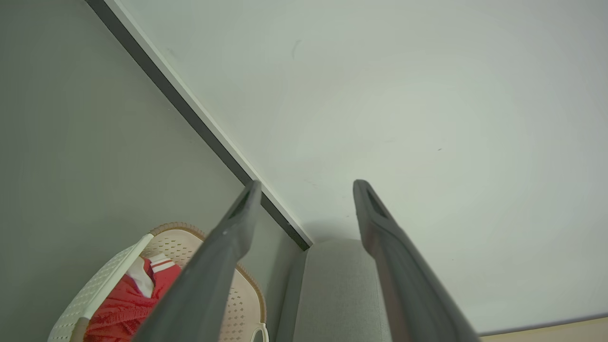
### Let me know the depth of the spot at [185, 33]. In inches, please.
17.9 inches

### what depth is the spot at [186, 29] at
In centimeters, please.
45.2 centimeters

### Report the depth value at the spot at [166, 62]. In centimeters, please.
49.0 centimeters

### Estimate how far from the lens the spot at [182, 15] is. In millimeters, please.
445 millimeters

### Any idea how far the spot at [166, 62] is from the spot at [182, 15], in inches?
4.0 inches

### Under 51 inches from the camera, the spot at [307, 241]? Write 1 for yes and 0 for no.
1

